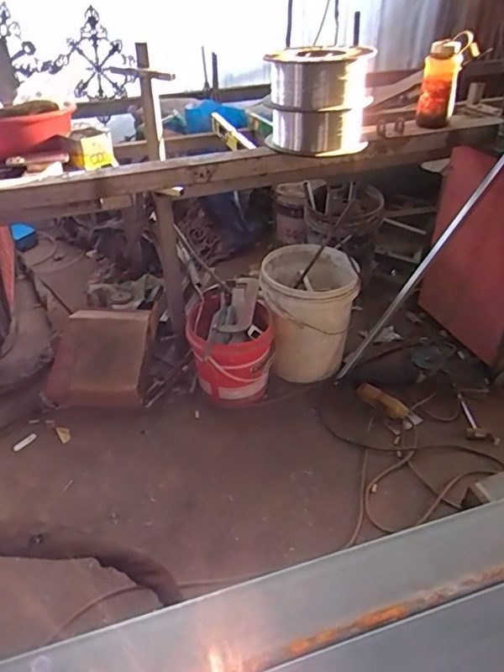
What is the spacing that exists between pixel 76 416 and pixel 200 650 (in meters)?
1.31

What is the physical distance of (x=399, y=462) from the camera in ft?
4.32

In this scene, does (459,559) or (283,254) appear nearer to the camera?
(459,559)

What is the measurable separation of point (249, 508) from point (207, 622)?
3.318 ft

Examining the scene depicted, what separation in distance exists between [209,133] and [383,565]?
1.83 metres

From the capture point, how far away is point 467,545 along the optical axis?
11.65 inches

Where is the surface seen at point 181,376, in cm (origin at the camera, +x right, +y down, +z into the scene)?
(-22.3, 13.0, 156.2)

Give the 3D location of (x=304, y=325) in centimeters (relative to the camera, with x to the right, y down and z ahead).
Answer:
(15.2, -3.0, 142.3)

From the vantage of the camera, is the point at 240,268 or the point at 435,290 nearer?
the point at 435,290

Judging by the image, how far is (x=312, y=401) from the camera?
59.61 inches

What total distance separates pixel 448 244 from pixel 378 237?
47.1cm

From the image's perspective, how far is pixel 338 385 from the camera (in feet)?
5.13

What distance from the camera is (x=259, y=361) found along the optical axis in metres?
1.40

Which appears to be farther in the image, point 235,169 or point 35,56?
point 35,56

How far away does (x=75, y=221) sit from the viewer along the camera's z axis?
2249mm

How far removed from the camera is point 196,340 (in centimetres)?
136.6

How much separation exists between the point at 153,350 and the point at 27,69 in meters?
1.44

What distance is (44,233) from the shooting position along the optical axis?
2.34m

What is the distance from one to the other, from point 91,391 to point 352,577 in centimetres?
128.3

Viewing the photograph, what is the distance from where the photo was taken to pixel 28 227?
2.44 metres

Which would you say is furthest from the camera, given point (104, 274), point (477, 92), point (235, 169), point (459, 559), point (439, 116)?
point (104, 274)

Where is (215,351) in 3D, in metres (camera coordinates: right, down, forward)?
(-0.102, 0.043, 1.370)

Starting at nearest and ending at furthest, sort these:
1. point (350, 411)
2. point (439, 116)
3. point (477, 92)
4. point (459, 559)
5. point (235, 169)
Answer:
point (459, 559), point (235, 169), point (439, 116), point (350, 411), point (477, 92)
